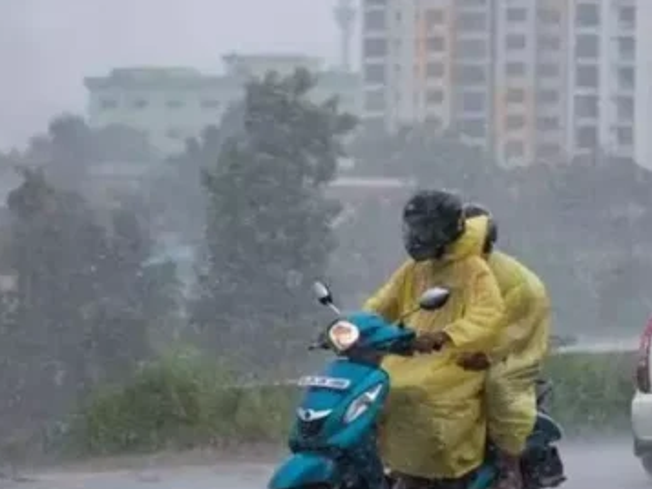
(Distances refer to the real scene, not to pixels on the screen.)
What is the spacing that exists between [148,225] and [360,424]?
46.2 m

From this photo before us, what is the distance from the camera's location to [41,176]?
47.6m

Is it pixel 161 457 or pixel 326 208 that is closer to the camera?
pixel 161 457

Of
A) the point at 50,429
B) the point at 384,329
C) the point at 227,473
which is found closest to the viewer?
the point at 384,329

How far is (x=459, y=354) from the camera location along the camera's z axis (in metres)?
11.1

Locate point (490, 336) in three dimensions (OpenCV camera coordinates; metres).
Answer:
(0.83, 0.46, 11.05)

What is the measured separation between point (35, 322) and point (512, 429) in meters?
33.1

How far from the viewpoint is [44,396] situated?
42702 mm

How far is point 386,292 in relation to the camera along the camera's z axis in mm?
11617

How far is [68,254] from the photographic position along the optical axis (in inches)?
1789

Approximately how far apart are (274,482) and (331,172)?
123 ft

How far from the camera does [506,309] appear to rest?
11512mm

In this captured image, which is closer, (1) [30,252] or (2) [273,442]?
(2) [273,442]

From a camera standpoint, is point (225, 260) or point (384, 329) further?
point (225, 260)

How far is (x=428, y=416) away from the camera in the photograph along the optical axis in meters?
11.1

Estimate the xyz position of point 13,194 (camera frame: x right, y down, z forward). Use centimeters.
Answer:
(-655, -106, 4700)

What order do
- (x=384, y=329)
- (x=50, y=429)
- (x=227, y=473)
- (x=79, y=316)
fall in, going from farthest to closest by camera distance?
(x=79, y=316) > (x=50, y=429) > (x=227, y=473) > (x=384, y=329)

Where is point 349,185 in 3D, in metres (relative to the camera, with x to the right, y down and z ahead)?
(0.83, -2.06, 76.54)

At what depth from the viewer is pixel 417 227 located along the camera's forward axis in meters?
11.3

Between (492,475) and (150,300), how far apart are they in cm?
3411

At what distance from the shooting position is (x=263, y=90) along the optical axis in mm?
48049

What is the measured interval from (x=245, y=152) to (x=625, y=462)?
28443 millimetres

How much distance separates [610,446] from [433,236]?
11.6 metres
